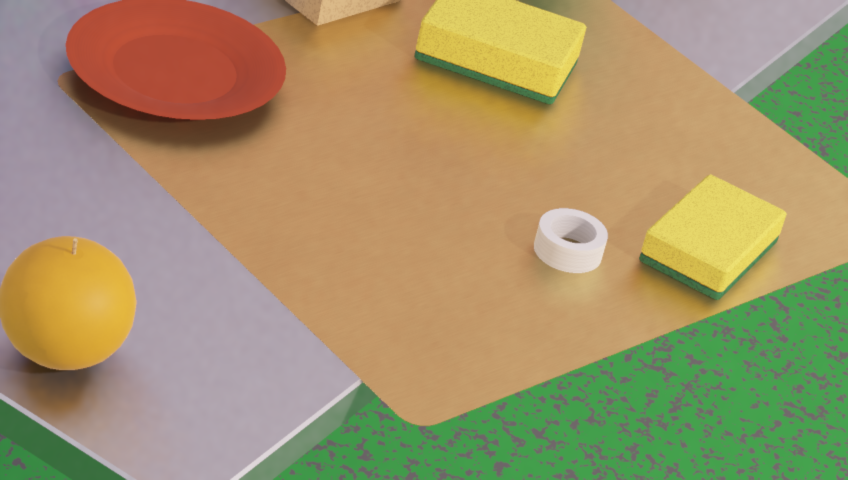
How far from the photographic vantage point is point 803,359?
3209mm

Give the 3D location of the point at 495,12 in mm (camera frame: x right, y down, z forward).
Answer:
(54, -171, 1828)

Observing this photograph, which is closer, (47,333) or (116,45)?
(47,333)

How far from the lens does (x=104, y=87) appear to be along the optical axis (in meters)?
1.690

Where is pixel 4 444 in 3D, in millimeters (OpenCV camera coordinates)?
(-482, 235, 2795)

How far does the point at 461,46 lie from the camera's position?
5.908ft

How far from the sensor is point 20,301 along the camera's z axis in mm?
1421

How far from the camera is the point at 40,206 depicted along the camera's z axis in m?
1.589

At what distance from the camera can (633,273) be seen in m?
1.651

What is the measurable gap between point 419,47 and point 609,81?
0.491 ft

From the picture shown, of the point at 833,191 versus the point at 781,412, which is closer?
the point at 833,191

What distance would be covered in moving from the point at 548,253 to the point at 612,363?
59.29 inches

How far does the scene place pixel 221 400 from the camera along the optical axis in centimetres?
146.7

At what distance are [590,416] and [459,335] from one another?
1491mm

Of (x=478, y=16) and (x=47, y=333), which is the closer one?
(x=47, y=333)

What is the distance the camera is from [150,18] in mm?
1778

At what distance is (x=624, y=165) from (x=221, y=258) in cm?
33.4
